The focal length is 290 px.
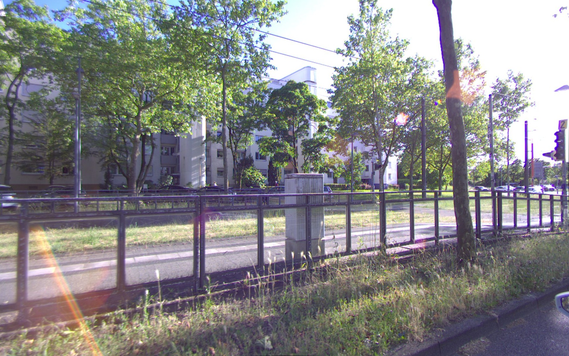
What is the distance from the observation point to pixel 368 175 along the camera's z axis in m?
63.3

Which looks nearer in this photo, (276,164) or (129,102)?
(129,102)

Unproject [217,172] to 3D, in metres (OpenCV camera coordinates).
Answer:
(-10.71, -1.10, 45.30)

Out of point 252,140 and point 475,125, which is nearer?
point 475,125

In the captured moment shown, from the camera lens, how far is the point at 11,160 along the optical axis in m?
28.5

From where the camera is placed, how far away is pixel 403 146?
40306mm

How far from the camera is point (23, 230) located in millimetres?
8625

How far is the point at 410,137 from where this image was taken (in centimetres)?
3771

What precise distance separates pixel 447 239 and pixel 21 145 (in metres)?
41.4

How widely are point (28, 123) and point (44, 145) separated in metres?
2.61

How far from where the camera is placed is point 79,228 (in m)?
9.00

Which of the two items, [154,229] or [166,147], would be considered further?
[166,147]

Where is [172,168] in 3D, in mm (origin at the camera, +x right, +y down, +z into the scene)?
(-16791, -1598, 42901)

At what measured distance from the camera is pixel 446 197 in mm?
5427

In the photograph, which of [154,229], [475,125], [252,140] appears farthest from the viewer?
[252,140]

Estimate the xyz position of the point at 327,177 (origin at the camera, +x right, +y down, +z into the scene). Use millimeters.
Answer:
(8195, -549, 59197)

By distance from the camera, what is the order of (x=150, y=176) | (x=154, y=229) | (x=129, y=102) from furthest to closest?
(x=150, y=176) > (x=129, y=102) > (x=154, y=229)

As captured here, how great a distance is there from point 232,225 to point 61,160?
115 feet

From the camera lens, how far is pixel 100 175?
118ft

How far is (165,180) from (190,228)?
30.2m

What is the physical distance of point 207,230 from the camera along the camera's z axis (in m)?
8.45

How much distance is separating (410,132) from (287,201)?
120 ft

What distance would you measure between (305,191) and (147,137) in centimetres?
3254
